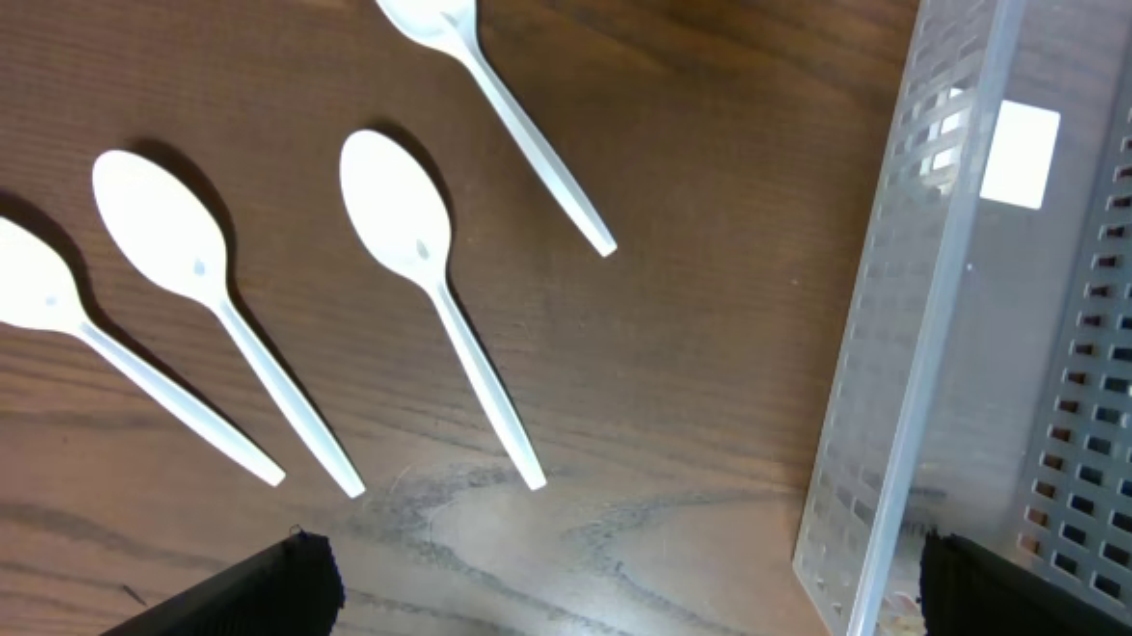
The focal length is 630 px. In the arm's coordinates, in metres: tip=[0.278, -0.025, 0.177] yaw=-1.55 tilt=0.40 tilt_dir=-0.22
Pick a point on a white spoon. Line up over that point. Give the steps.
White spoon: at (41, 305)
Spot straight below the gripper: (577, 392)
Error right in the picture ≈ -0.218 m
Error up in the picture ≈ 0.038 m
Picture right, in the arm's axes = (cos(yaw), sin(yaw)) = (cos(-1.55), sin(-1.55)) = (0.021, -1.000)
Picture up, in the arm's axes = (-sin(yaw), cos(yaw)) = (1.000, 0.021)
Move = error right · picture right + error up · picture up = -0.218 · (0.021, -1.000) + 0.038 · (1.000, 0.021) = (0.033, 0.219) m
Target = tip + move = (0.278, -0.025) + (0.033, 0.219) = (0.311, 0.194) m
Length of the move = √(0.033² + 0.219²) = 0.221 m
Lined up before moving (within 0.02 m)? 0.221 ≥ 0.02, so no
